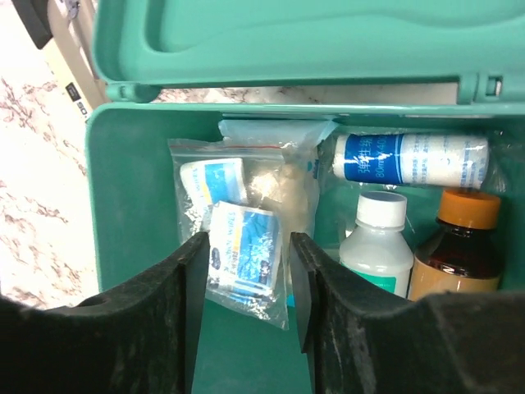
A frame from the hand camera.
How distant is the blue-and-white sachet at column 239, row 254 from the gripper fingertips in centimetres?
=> roughly 6.1 cm
